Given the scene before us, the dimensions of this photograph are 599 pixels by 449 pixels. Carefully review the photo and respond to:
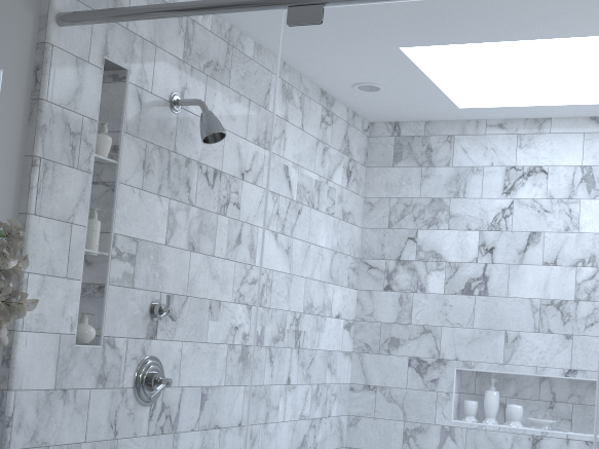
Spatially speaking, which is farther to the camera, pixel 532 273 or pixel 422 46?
pixel 422 46

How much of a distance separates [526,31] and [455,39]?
504mm

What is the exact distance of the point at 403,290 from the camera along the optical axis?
21.7 ft

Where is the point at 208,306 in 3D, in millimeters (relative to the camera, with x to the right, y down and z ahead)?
(-574, 520, 5772)

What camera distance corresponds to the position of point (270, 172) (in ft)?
21.6

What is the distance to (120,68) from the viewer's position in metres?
6.58

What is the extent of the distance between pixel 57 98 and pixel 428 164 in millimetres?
2794

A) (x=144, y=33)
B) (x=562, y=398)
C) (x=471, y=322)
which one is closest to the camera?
(x=562, y=398)

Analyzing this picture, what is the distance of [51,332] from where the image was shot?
17.8 ft

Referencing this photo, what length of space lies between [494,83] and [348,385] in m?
2.64

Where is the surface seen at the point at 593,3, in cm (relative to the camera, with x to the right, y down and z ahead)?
(200, -150, 618)

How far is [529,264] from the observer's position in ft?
21.0

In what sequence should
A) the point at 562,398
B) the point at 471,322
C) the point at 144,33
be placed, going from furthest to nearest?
the point at 144,33 → the point at 471,322 → the point at 562,398

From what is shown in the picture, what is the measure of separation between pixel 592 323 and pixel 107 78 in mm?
3786

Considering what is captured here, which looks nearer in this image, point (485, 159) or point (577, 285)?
point (577, 285)

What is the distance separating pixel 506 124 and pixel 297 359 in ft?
8.43

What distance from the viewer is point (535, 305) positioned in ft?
20.4

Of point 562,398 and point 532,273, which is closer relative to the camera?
point 562,398

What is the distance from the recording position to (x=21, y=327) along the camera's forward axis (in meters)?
2.54

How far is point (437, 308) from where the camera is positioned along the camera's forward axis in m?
6.42

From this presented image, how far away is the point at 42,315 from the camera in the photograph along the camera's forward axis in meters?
5.49

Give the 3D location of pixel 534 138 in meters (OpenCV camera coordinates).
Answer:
(1.81, -0.66, 6.96)

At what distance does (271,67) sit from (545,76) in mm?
2109
